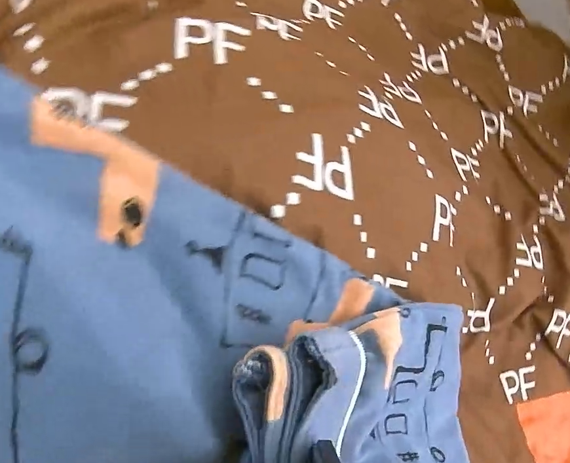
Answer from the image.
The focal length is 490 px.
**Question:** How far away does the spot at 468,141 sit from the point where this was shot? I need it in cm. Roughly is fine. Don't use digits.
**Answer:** Thirty-four centimetres.

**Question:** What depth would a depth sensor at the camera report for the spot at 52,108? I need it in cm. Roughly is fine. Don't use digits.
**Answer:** Fourteen centimetres.

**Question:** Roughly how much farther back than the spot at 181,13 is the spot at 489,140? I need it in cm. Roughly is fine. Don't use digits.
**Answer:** Fifteen centimetres.

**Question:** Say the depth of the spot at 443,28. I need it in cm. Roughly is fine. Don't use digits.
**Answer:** Thirty-seven centimetres.

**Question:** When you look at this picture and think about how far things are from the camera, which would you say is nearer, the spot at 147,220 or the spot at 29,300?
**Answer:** The spot at 29,300.

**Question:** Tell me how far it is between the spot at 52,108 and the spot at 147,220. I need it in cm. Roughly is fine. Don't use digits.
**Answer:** Five centimetres.

